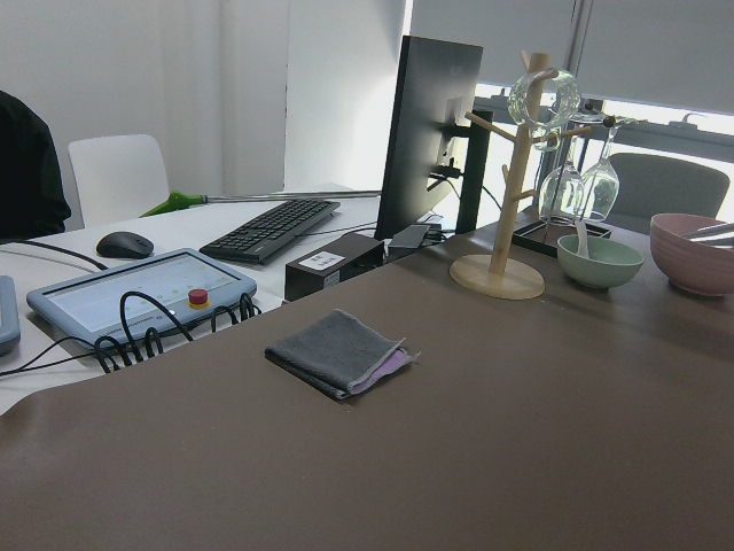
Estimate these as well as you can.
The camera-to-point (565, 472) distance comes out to 18.6 inches.
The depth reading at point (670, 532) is 16.6 inches.
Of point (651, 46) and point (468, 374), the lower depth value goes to point (468, 374).
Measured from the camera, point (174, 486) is 16.5 inches away.
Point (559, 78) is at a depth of 25.3 inches.
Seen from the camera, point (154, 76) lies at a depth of 94.2 inches.
